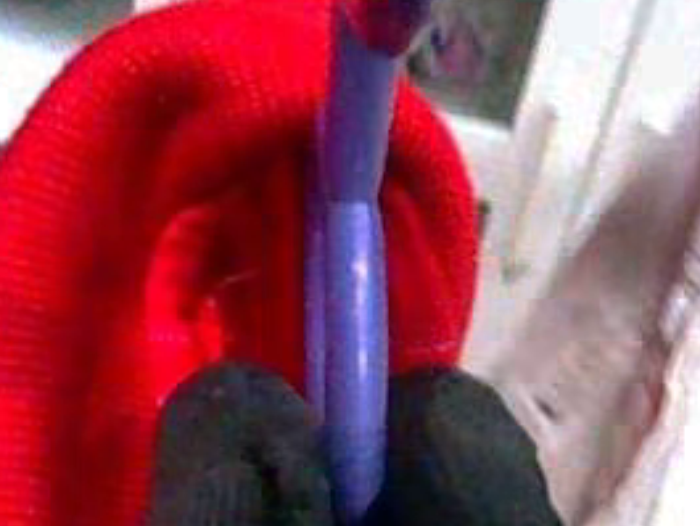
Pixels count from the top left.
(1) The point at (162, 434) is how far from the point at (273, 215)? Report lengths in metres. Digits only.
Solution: 0.037
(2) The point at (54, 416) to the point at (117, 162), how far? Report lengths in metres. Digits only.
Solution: 0.027
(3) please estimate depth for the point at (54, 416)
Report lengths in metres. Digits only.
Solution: 0.105
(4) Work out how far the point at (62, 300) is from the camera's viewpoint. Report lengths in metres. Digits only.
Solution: 0.108
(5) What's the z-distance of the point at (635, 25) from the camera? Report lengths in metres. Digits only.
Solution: 0.708
